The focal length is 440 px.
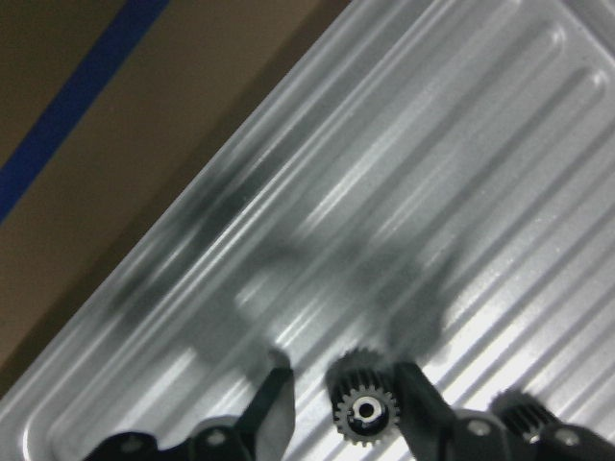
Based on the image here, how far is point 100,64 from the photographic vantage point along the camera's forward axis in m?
0.134

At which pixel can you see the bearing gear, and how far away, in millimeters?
(362, 408), 143 millimeters

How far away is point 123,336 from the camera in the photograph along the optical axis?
0.142 m

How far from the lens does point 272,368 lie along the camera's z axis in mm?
145

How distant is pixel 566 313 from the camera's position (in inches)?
5.72

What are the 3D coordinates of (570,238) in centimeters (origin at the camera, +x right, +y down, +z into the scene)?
(8.3, 0.4, 14.2)

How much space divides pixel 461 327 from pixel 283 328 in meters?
0.058

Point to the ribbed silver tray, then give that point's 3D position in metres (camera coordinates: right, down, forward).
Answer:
(431,145), at (0.037, -0.026, 0.138)

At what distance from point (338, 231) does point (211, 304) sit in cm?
4.7

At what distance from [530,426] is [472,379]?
22mm

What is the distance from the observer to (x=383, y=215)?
0.140m

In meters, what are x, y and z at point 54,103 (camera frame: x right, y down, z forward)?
(-0.079, -0.038, 0.135)

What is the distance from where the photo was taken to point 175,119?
0.136 meters

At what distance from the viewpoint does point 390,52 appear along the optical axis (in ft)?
0.440

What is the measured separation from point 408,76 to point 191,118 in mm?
68

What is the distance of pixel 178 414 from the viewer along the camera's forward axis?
5.74 inches
